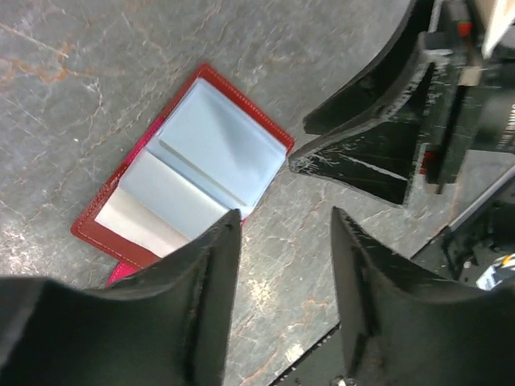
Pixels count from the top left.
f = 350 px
How far are you from the red cover at x=85, y=228? Measure from the fingertips. Report lengths in millimeters. 165
